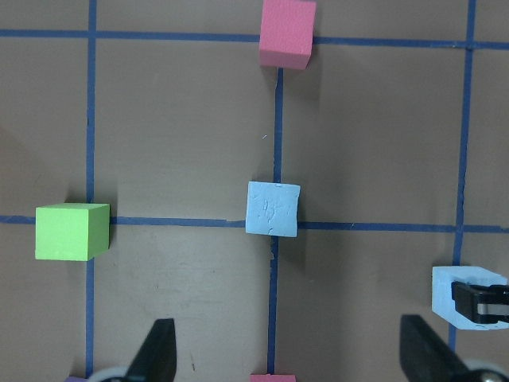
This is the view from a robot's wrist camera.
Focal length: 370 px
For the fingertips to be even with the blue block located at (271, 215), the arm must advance 10.3 in.
